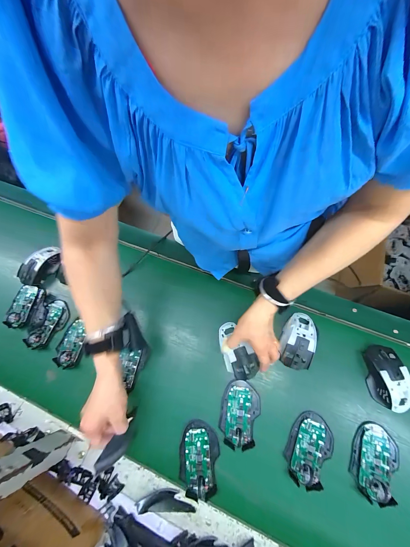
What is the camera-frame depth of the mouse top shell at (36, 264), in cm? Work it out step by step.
Edges: (17, 277), (60, 254)
Real size across the view ≈ 12.5 cm
Size in pixels = √((60 − 17)² + (277 − 254)²) = 49 px
Focal length ≈ 220 px
Depth = focal length × real size ÷ size in pixels = 220 × 12.5 ÷ 49 = 56.1 cm
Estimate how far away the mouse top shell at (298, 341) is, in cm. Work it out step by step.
Edges: (298, 312), (298, 370)
Real size across the view ≈ 12.0 cm
Size in pixels = 370 − 312 = 58 px
Depth = focal length × real size ÷ size in pixels = 220 × 12.0 ÷ 58 = 45.5 cm
